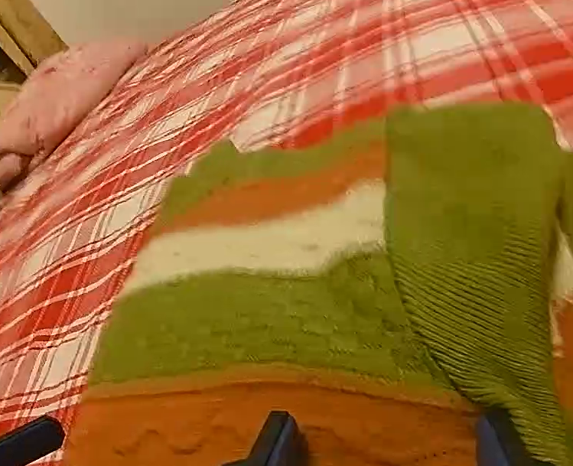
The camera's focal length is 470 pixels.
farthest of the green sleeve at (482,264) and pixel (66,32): pixel (66,32)
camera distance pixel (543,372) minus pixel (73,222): -0.421 metres
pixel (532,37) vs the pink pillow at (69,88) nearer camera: pixel (532,37)
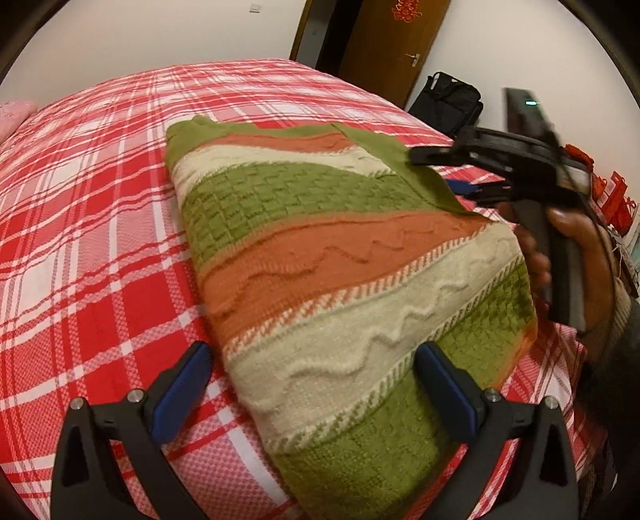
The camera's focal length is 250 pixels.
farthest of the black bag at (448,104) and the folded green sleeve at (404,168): the black bag
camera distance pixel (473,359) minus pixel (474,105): -1.112 metres
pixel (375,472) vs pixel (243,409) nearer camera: pixel (375,472)
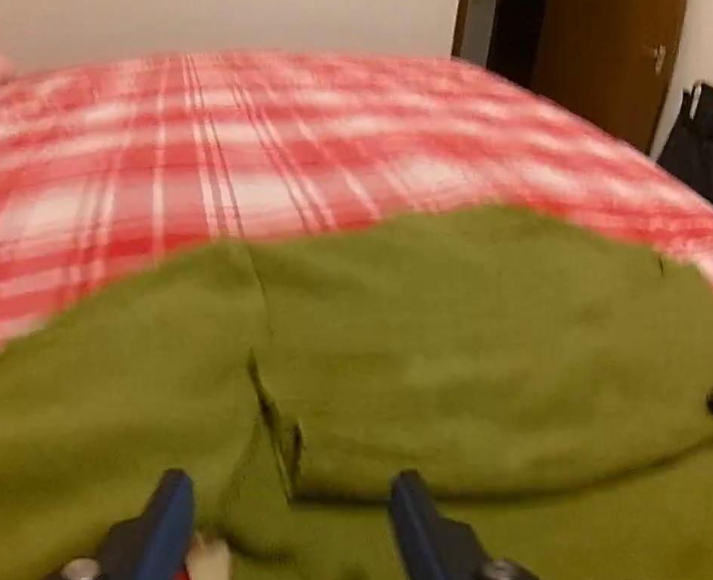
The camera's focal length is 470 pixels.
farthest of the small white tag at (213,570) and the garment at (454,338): the garment
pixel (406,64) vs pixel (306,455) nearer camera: pixel (306,455)
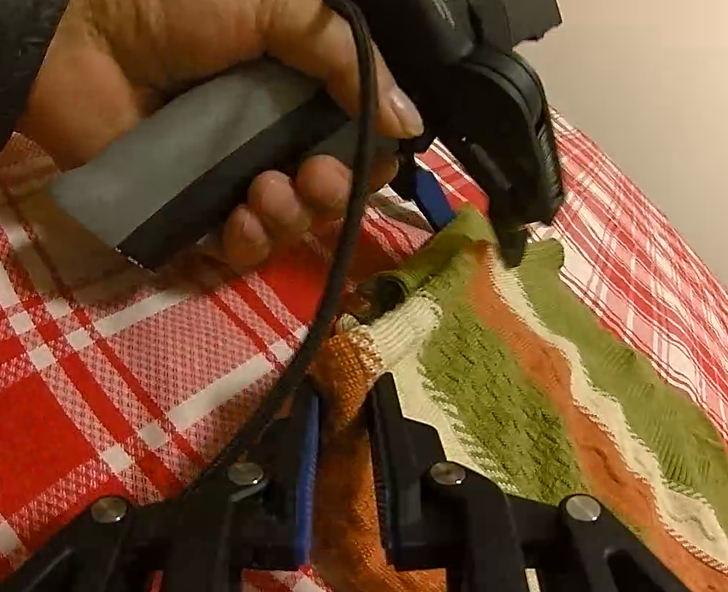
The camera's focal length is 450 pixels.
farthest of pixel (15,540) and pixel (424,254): pixel (424,254)
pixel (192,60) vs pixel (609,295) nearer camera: pixel (192,60)
